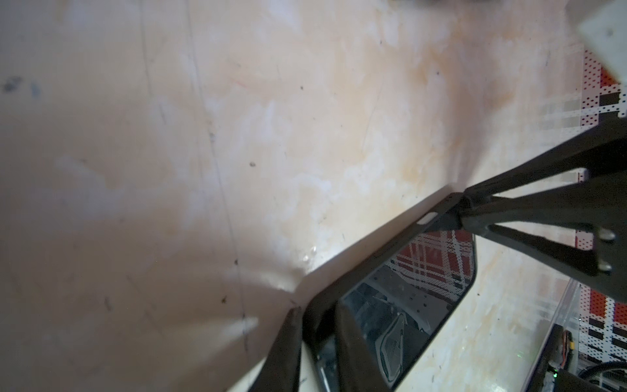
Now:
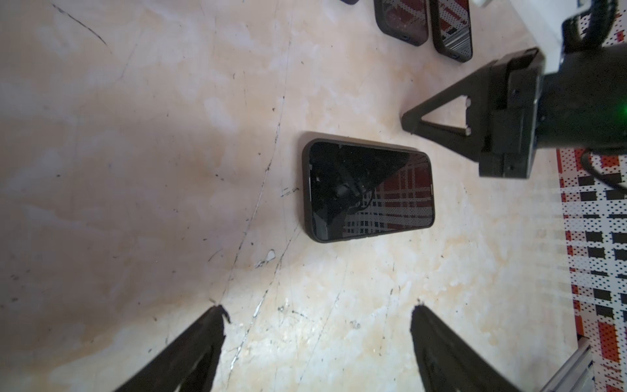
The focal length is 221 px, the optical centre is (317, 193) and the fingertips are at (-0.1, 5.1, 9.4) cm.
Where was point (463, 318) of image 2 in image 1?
[495, 334]
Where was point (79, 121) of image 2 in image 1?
out of view
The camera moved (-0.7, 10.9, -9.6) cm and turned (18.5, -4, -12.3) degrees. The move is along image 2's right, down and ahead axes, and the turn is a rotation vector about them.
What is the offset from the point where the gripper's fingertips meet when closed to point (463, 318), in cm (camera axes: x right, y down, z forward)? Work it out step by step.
Same point in image 1: (495, 334)
Lens distortion: small
Without the rotation = (495, 334) rotated by (-18.5, 4, 12.3) degrees = (542, 548)
Disparity in y = 548 - 318 = 230 px
Pixels from centre = 548 - 193 = 355 px
Depth = (focal length * move down - pixels from centre * move ahead) / disparity = (221 * 10.9 - 355 * (-9.6)) / 230 = (2408.9 - (-3408)) / 230 = 5816.9 / 230 = 25.3 cm
Right of the camera ≈ 16.7 cm
Down from the camera ≈ 13.4 cm
From the fingertips = (right, down, depth) - fingertips = (16.7, 13.4, 25.3) - (-0.1, 5.1, 9.4) = (16.8, 8.3, 15.9) cm
Is that point where the fingertips would close? no
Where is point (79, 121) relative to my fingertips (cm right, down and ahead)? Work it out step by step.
Same point in image 1: out of view, so can't triangulate
Depth by eye ≈ 11.2 cm
Right of the camera ≈ -12.2 cm
Down from the camera ≈ -3.4 cm
From the fingertips = (right, down, depth) - fingertips = (-12.2, -3.4, 11.2) - (-0.1, 5.1, 9.4) = (-12.1, -8.5, 1.8) cm
Is that point where the fingertips would close? no
